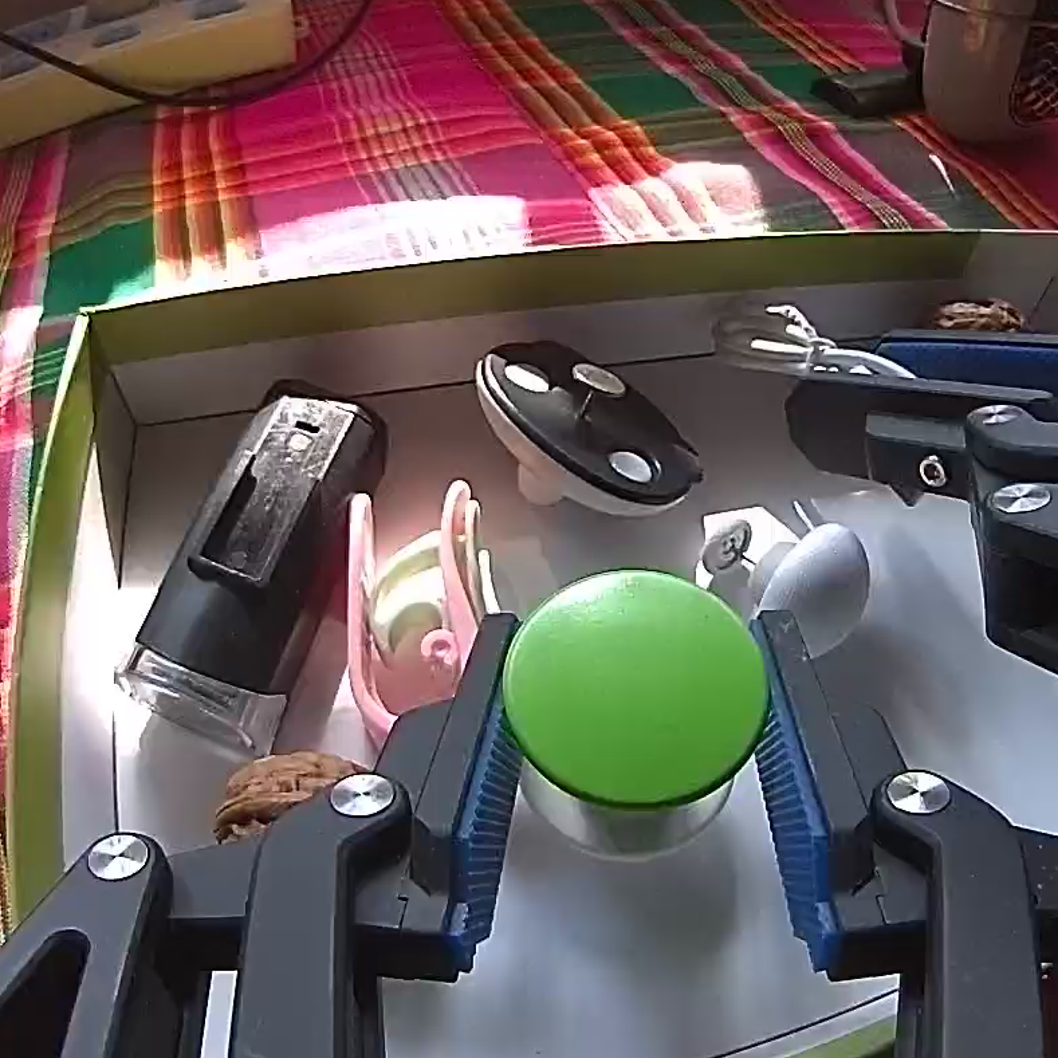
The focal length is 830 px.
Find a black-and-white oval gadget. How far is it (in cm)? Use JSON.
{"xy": [589, 428], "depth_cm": 15.2}
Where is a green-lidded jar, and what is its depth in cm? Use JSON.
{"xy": [636, 689], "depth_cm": 9.8}
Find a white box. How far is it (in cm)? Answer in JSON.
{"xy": [106, 374], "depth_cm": 14.3}
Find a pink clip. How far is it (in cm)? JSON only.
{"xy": [421, 602], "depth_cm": 12.9}
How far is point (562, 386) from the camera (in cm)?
15.8
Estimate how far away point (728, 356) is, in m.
0.18
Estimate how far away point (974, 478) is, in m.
0.11
